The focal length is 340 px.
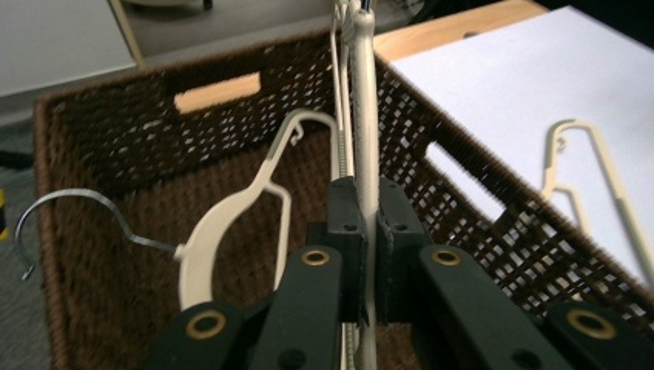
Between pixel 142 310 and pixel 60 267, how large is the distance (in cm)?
11.2

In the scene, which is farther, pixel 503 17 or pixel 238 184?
pixel 503 17

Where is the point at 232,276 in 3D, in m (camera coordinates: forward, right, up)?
(0.280, -0.080, -0.077)

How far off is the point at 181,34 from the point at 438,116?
1.616 metres

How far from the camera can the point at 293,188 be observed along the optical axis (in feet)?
1.105

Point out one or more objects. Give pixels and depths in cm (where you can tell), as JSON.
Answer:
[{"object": "cream hanger", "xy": [364, 116]}, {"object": "dark wicker basket", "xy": [122, 139], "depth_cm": 27.9}]

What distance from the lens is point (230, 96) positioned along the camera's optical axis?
1.441 feet

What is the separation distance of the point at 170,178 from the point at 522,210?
30.7 cm

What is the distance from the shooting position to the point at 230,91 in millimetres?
444

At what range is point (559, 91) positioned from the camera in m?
0.500

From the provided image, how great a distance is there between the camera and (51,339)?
0.456 ft

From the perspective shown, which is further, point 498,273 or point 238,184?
point 238,184

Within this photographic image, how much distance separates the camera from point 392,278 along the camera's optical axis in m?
0.081

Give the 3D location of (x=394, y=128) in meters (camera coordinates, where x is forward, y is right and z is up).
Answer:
(0.307, 0.061, 0.052)

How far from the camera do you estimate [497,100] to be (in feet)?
1.549

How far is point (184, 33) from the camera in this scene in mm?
1538

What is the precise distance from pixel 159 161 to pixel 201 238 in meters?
0.136

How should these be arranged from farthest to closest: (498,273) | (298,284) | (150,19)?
(150,19), (498,273), (298,284)
